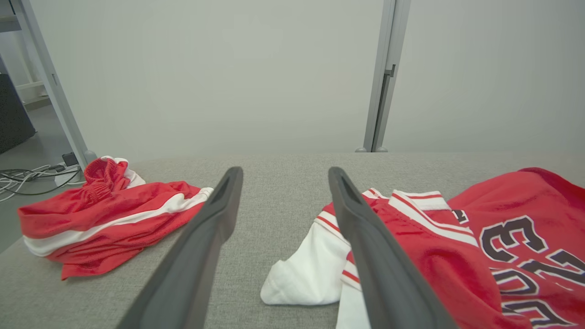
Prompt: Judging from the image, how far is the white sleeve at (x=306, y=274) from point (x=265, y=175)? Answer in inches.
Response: 8in

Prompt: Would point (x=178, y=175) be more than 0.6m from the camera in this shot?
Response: no

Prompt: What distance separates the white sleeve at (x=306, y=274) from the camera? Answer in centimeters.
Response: 20cm

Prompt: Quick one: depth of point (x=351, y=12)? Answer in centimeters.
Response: 58cm

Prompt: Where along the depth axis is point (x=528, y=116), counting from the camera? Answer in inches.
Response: 27in

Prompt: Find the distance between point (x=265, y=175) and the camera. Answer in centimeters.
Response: 37cm

